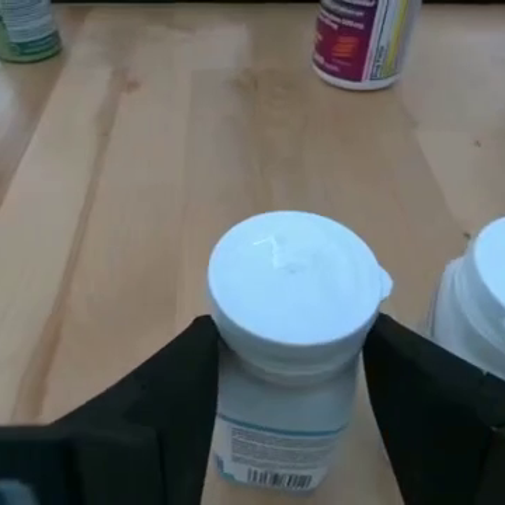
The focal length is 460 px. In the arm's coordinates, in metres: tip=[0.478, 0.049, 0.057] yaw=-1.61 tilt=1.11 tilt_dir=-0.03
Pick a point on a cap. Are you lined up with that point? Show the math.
Cap: pixel (295, 281)
Where the gripper would land if it went straight down: (288, 333)
Error right in the picture ≈ 0.001 m
Error up in the picture ≈ 0.004 m
Picture right, in the arm's axes = (cos(yaw), sin(yaw)) = (cos(-1.61), sin(-1.61)) = (-0.039, -0.999)
Picture up, in the arm's axes = (-sin(yaw), cos(yaw)) = (0.999, -0.039)
Move = error right · picture right + error up · picture up = 0.001 · (-0.039, -0.999) + 0.004 · (0.999, -0.039) = (0.004, -0.001) m
Target = tip + move = (0.478, 0.049) + (0.004, -0.001) = (0.482, 0.048) m
Distance to move = √(0.004² + (-0.001)²) = 0.004 m
Lined up (within 0.02 m)? 0.004 < 0.02, so yes
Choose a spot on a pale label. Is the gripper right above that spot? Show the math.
Pale label: pixel (279, 449)
Where the gripper would land if it went straight down: (288, 333)
Error right in the picture ≈ -0.001 m
Error up in the picture ≈ -0.017 m
Picture right, in the arm's axes = (cos(yaw), sin(yaw)) = (cos(-1.61), sin(-1.61)) = (-0.039, -0.999)
Picture up, in the arm's axes = (-sin(yaw), cos(yaw)) = (0.999, -0.039)
Move = error right · picture right + error up · picture up = -0.001 · (-0.039, -0.999) + (-0.017) · (0.999, -0.039) = (-0.017, 0.002) m
Target = tip + move = (0.478, 0.049) + (-0.017, 0.002) = (0.461, 0.051) m
Distance to move = √((-0.017)² + 0.002²) = 0.017 m
Lined up (within 0.02 m)? 0.017 < 0.02, so yes
